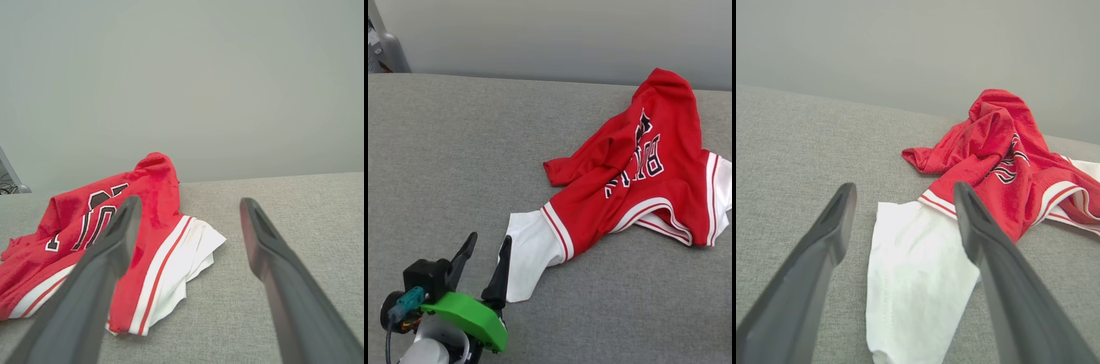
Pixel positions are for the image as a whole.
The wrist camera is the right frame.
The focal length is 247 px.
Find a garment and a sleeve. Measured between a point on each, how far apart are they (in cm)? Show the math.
Garment: pixel (1001, 162), depth ≈ 28.7 cm
Sleeve: pixel (915, 273), depth ≈ 17.3 cm
Difference across the image ≈ 13.8 cm
Depth difference = 28.7 - 17.3 = 11.4 cm
Distance = sqrt(difference across the image^2 + depth difference^2) = sqrt(13.8^2 + 11.4^2) = 17.9 cm
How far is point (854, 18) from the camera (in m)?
0.530
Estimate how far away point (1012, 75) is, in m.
0.609
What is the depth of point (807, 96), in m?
0.391
